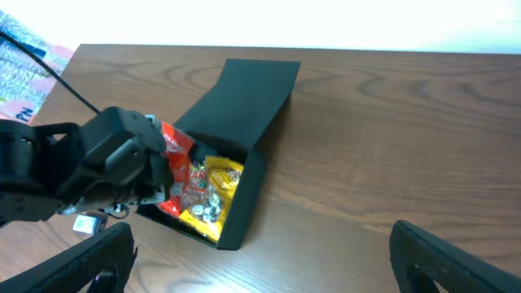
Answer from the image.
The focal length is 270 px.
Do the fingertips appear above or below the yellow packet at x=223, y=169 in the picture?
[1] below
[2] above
1
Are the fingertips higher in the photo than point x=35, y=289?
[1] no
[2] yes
2
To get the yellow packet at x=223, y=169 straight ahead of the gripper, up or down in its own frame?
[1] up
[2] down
2
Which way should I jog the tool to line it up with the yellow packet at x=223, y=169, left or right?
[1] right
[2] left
2
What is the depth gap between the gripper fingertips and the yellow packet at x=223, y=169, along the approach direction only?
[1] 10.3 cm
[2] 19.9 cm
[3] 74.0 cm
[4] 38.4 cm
4
